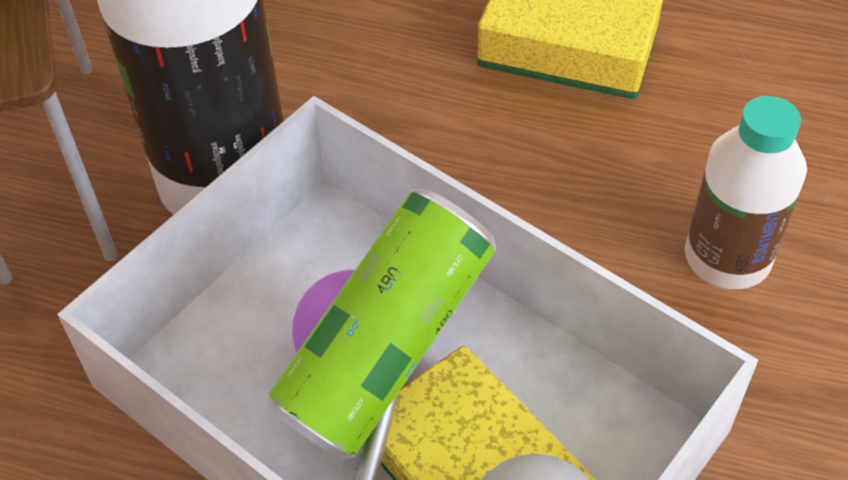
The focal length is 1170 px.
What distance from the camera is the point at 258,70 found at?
0.661m

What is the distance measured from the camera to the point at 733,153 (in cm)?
63.3

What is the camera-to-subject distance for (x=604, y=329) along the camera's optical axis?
651mm

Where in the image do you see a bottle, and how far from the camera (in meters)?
(747, 196), 0.634 meters

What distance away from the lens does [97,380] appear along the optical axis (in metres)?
0.650

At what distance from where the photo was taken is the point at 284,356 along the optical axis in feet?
2.215

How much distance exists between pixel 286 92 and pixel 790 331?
36.9 cm

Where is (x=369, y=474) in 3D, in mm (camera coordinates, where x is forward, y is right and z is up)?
(591, -28, -119)

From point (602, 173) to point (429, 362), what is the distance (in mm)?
182

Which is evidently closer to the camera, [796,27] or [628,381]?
[628,381]

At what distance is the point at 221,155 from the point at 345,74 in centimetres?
16.1

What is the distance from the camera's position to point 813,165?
758 mm

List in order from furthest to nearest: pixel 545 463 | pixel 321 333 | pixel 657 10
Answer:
1. pixel 657 10
2. pixel 321 333
3. pixel 545 463

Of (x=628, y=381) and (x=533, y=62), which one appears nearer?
(x=628, y=381)

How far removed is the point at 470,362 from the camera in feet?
2.091

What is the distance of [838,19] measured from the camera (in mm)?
841

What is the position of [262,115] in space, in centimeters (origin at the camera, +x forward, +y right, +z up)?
(68.6, -9.5, 7.3)

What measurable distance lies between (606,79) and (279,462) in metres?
0.343
